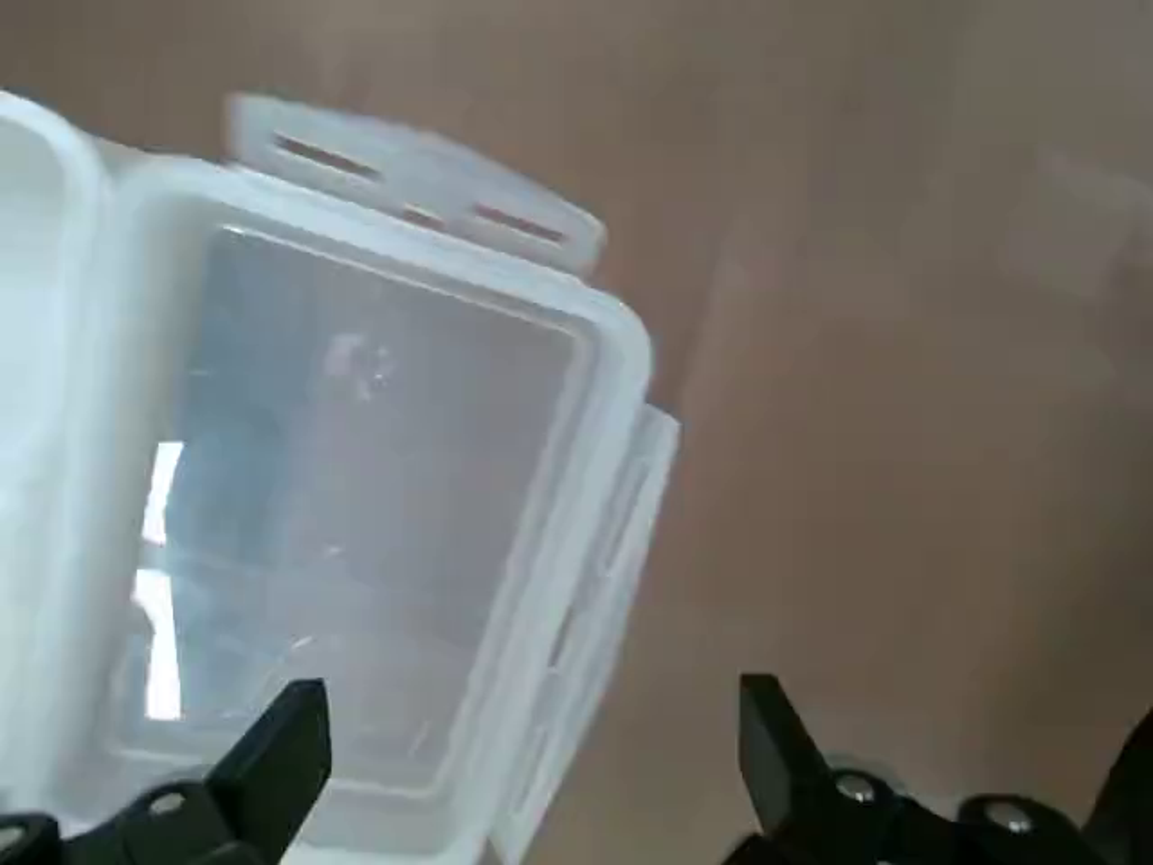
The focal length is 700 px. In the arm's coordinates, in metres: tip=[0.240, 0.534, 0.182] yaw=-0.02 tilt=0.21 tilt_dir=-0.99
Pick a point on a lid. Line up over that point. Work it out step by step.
Lid: at (344, 523)
Going straight down, the gripper lands at: (514, 447)
Error right in the image ≈ -0.077 m
Error up in the image ≈ -0.030 m
Image right, in the arm's axes = (cos(yaw), sin(yaw)) = (cos(-0.02), sin(-0.02)) = (1.000, -0.020)
Image up, in the arm's axes = (-sin(yaw), cos(yaw)) = (0.020, 1.000)
Move = error right × image right + error up × image up = -0.077 × (1.000, -0.020) + (-0.030) × (0.020, 1.000) = (-0.078, -0.028) m
Target = tip + move = (0.240, 0.534) + (-0.078, -0.028) = (0.162, 0.506) m
Length of the move = √((-0.078)² + (-0.028)²) = 0.083 m
Already lined up (within 0.02 m)? 0.083 ≥ 0.02, so no
